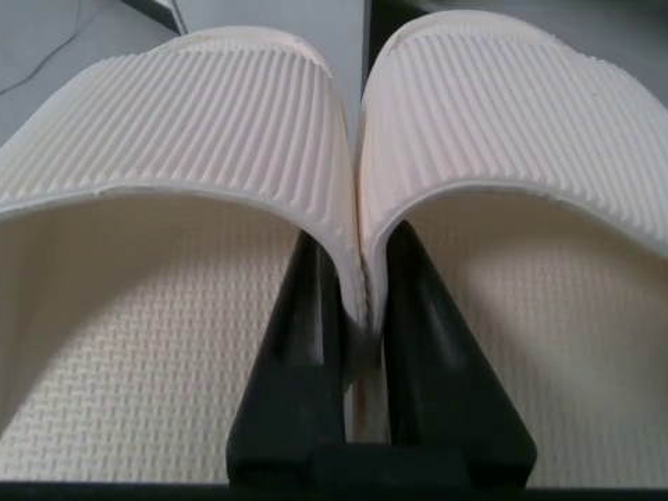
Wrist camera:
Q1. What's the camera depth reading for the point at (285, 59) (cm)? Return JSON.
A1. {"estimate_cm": 15.1}

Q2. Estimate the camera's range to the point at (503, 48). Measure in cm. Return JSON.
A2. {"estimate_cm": 13.9}

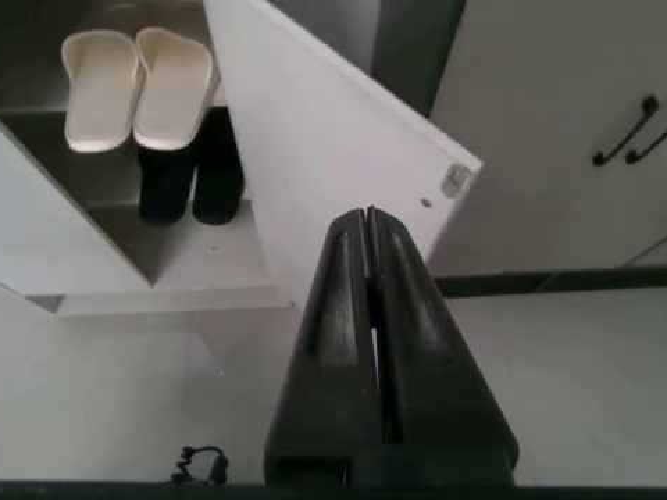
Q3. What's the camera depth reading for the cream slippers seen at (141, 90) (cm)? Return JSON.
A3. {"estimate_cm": 57.3}

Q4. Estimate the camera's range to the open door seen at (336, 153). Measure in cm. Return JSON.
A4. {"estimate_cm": 39.9}

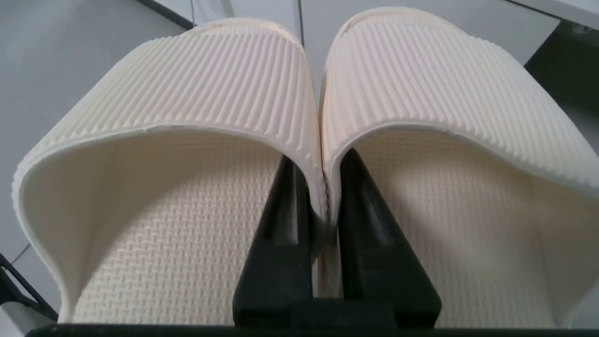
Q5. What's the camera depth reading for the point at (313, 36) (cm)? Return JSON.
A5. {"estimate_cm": 45.0}

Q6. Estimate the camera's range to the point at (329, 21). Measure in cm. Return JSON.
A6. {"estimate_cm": 40.6}

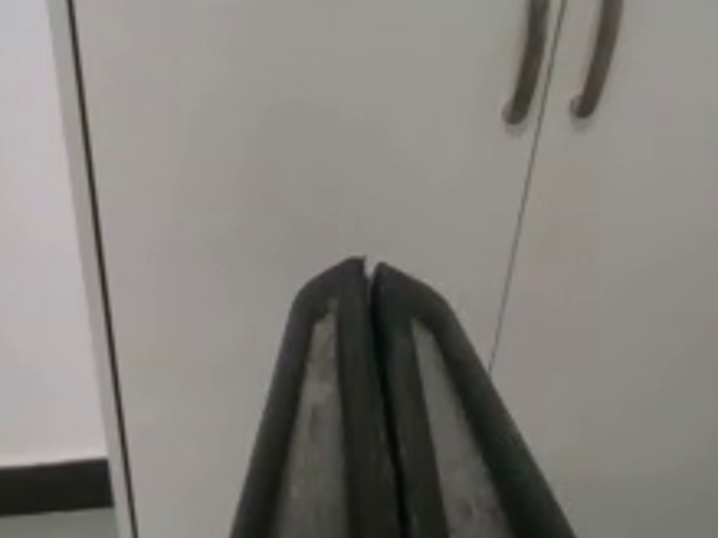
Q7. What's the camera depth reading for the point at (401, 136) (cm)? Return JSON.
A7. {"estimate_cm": 65.4}

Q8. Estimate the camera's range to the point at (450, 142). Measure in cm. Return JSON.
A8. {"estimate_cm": 66.6}

